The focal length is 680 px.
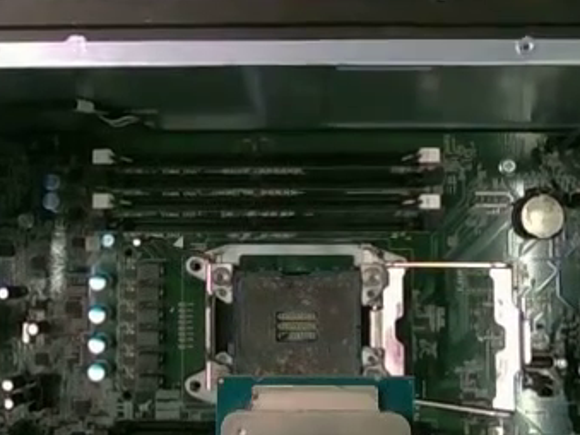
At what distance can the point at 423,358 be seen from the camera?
0.317m

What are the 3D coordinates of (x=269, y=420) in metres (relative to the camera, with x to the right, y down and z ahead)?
(-0.005, 0.045, 0.152)

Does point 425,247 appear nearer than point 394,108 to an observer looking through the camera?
No

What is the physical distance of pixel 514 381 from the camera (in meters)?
0.273

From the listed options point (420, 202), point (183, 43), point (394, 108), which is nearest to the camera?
point (183, 43)

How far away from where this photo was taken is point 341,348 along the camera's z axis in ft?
1.025

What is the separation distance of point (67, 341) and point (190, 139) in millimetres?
111

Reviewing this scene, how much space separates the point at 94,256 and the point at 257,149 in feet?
0.300

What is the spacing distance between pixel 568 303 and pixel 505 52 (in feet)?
0.604

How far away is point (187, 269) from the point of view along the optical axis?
0.318 metres

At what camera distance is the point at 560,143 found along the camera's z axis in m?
0.321

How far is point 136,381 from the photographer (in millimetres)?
315

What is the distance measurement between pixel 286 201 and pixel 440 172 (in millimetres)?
72

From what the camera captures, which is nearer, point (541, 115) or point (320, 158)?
point (541, 115)

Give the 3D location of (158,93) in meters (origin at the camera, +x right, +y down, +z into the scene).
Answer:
(-0.050, -0.047, 0.256)

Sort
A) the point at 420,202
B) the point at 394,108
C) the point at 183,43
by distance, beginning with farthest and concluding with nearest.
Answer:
the point at 420,202, the point at 394,108, the point at 183,43

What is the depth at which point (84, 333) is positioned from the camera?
317mm

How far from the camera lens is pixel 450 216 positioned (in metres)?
0.320

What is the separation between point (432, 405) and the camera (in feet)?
1.040

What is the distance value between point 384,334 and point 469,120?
10.3 centimetres

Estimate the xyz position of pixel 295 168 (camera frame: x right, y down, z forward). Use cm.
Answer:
(0.2, -2.3, 31.9)

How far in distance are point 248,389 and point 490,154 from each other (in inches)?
8.22
